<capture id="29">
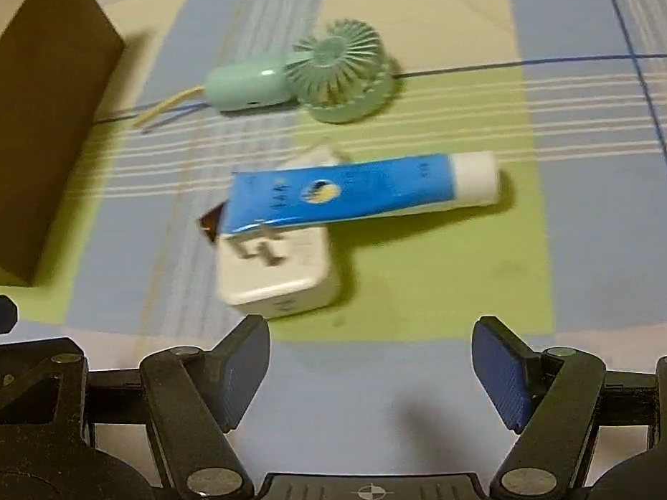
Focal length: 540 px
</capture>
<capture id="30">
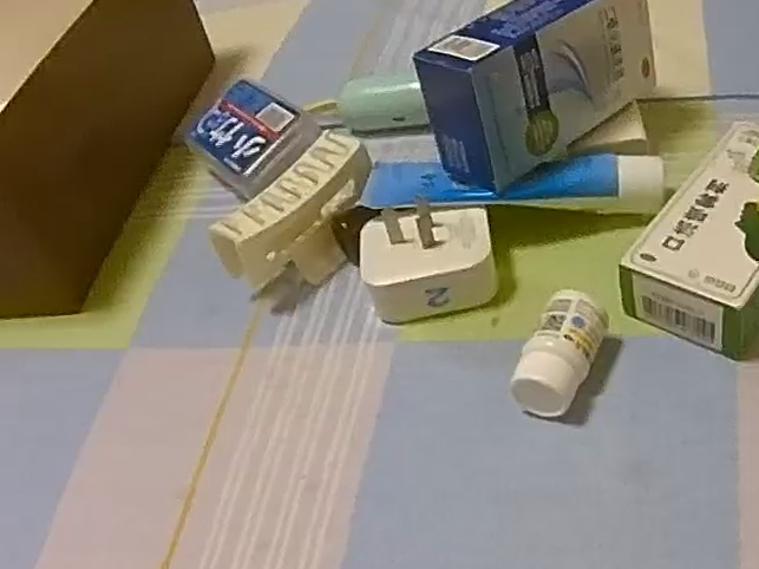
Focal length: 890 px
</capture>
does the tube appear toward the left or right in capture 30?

right

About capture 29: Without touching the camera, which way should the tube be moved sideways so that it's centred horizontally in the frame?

left

